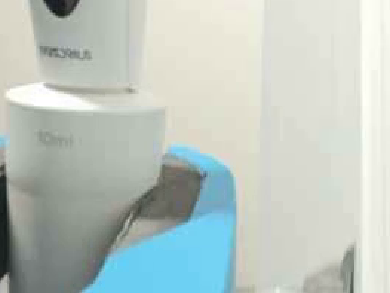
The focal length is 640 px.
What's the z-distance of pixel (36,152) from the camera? 11 cm
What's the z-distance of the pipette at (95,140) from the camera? 11 cm
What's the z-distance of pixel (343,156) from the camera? 45 cm
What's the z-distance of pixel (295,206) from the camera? 53 cm
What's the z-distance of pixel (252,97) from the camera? 116 cm
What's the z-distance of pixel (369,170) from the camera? 30 cm
